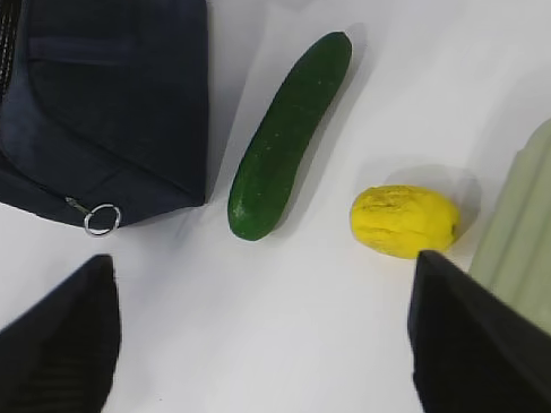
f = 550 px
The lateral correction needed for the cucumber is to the right.
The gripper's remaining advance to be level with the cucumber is 288 millimeters.
